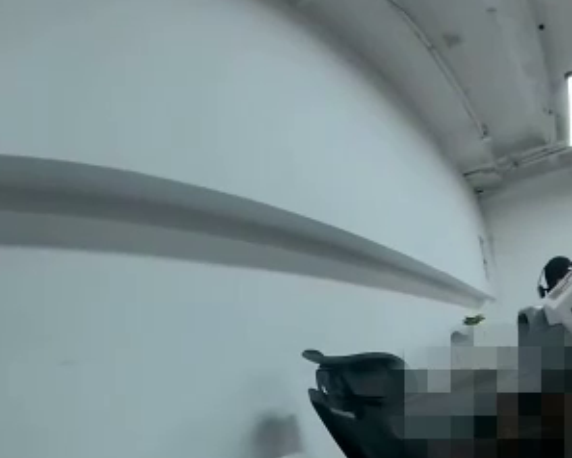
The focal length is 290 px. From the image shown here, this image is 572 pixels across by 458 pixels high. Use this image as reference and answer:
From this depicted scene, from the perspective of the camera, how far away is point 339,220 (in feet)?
3.93

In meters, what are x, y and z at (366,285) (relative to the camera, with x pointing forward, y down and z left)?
(1.499, 0.271, -0.415)

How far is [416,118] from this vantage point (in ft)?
9.51

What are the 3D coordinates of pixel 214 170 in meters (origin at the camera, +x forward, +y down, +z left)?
(0.821, -0.168, 0.190)

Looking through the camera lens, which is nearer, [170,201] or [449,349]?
[170,201]

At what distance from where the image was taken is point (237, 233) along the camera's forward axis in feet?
3.28

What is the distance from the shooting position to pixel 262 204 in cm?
92.2

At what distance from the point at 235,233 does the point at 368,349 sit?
87.7cm

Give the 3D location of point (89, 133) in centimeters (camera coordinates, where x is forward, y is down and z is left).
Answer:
(59.7, -25.1, 42.8)

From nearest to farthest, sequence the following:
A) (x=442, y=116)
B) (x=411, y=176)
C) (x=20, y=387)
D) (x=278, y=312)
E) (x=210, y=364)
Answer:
(x=20, y=387)
(x=210, y=364)
(x=278, y=312)
(x=411, y=176)
(x=442, y=116)

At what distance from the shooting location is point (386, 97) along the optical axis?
2.37 m

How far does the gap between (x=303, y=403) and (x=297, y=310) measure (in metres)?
0.35

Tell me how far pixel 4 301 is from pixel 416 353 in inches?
81.53

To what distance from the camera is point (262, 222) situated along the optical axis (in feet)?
3.39

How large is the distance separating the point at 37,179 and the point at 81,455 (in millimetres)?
682

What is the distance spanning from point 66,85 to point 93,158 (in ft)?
0.75

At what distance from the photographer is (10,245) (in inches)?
19.74

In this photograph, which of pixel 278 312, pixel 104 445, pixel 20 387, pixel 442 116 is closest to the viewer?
pixel 20 387

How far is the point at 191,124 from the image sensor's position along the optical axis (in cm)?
82.6

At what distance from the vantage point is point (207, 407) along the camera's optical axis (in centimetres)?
69.0

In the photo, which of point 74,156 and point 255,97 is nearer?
point 74,156

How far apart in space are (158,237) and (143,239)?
48mm

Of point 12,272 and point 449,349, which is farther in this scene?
point 449,349
